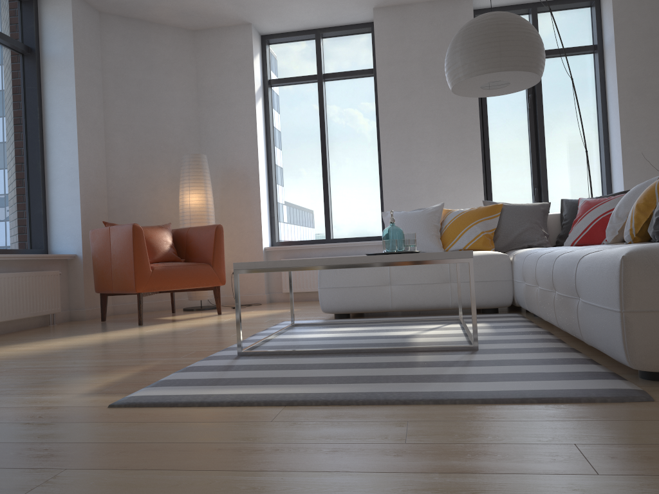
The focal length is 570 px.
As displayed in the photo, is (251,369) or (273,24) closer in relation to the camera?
(251,369)

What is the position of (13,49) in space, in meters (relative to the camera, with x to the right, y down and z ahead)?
(-2.81, -1.76, 5.08)

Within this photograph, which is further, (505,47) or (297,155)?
(297,155)

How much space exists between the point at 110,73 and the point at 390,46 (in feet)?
9.30

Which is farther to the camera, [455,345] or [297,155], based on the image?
[297,155]

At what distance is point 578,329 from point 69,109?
4.72 m

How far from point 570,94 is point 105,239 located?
15.8 ft

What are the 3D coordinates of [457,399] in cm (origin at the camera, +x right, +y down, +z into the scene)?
(38, 45, 167)

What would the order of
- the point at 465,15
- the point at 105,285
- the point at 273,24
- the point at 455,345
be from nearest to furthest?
1. the point at 455,345
2. the point at 105,285
3. the point at 465,15
4. the point at 273,24

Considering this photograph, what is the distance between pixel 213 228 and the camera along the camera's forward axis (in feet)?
16.4

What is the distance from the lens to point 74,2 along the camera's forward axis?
17.2 feet

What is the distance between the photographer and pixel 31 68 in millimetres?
5190

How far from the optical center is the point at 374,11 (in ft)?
19.3

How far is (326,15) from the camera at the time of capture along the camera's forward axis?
6.00 meters

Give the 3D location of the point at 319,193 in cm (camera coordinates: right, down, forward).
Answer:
(-11, -60, 643)

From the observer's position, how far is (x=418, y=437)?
4.52 ft

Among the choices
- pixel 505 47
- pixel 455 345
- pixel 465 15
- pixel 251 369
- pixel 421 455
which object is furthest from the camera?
pixel 465 15

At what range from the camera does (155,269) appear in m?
4.50

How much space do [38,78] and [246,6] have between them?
81.9 inches

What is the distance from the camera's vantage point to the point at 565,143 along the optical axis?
6003mm

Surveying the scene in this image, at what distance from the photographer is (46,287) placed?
4696mm

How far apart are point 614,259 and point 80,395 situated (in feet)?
6.16

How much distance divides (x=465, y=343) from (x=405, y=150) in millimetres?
3475
